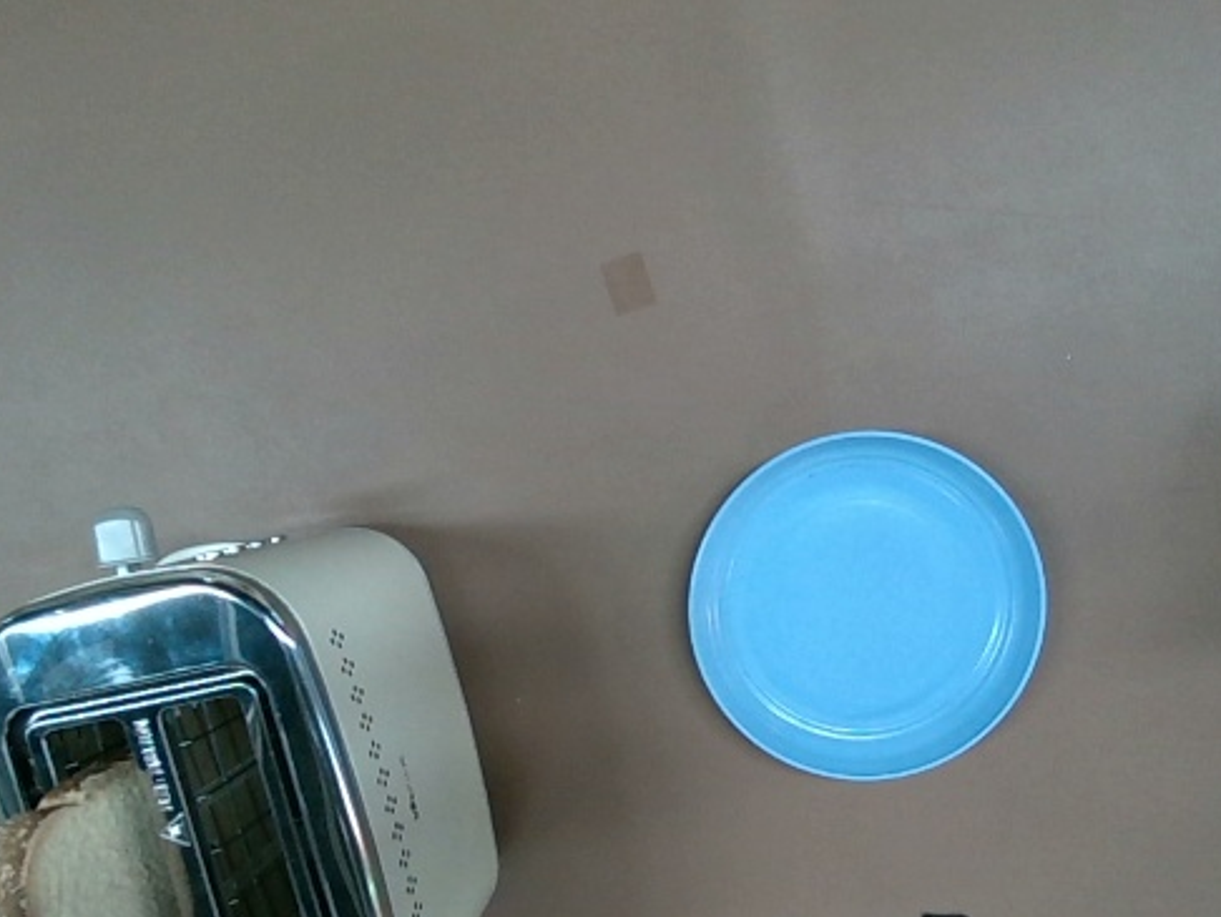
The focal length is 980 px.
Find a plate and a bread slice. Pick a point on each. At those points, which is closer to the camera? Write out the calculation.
Plate: pixel (868, 576), depth ≈ 55.3 cm
Bread slice: pixel (91, 908), depth ≈ 38.9 cm
Compare the depths: 38.9 < 55.3
Answer: bread slice
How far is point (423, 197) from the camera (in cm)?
54.1
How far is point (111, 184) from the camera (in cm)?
54.6
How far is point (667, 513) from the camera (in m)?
0.56
